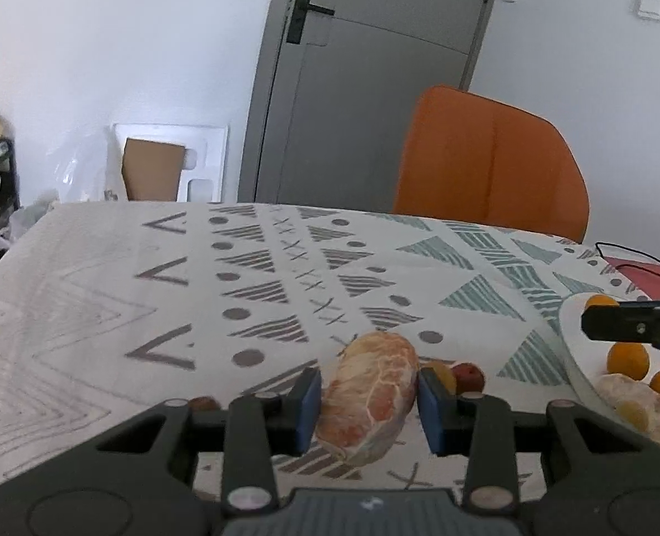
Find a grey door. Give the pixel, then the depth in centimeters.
<375, 47>, 143.6 centimetres

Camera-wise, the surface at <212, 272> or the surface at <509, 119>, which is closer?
the surface at <212, 272>

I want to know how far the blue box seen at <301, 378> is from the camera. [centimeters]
I don't see the blue box anywhere in the frame.

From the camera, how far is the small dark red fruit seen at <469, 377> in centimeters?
approximately 23.2 centimetres

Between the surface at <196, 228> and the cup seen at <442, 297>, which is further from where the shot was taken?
I'd need a view that shows the cup, and this one doesn't.

